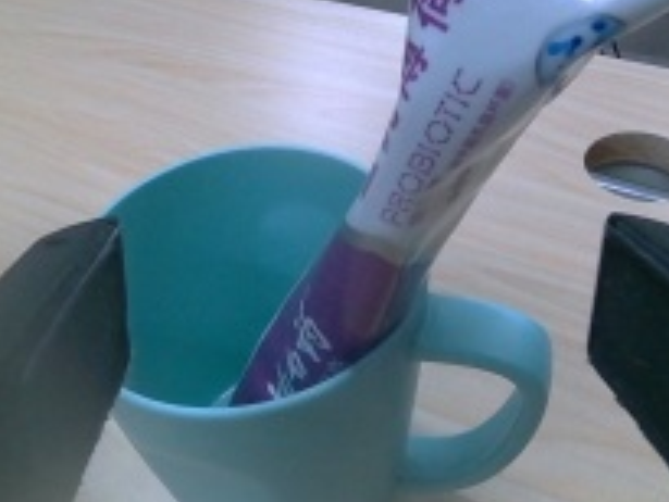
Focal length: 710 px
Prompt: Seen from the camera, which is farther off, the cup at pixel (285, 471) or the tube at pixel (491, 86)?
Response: cup

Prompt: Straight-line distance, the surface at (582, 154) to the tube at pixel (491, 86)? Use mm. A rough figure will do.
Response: 265

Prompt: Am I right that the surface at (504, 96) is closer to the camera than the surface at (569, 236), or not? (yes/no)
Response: Yes.

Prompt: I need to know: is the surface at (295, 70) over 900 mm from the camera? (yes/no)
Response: No.

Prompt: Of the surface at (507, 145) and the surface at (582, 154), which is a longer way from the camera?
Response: surface at (582, 154)

